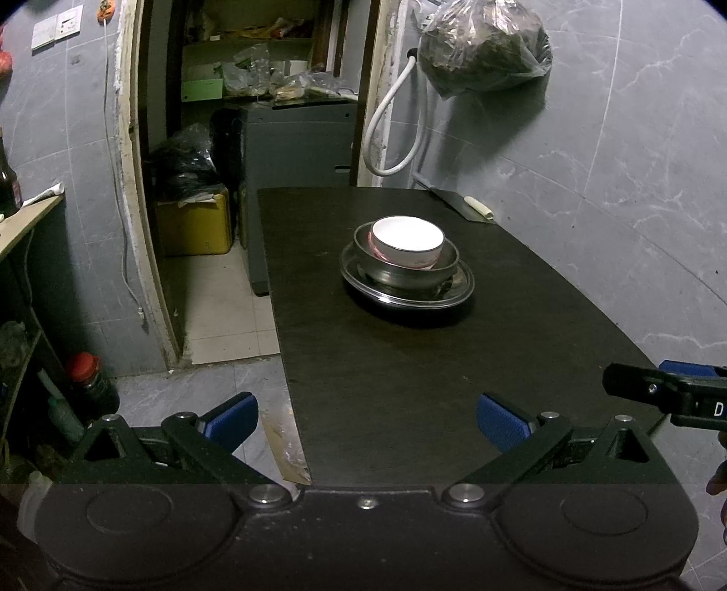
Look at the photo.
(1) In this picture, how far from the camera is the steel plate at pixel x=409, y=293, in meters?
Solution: About 0.363 m.
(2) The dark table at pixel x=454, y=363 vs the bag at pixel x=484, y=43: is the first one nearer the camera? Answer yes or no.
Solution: Yes.
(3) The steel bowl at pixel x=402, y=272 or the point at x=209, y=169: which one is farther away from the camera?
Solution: The point at x=209, y=169.
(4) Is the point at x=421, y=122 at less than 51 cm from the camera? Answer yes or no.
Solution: No.
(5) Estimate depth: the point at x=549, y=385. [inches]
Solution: About 12.4 in.
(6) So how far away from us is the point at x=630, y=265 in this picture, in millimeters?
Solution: About 396 mm.
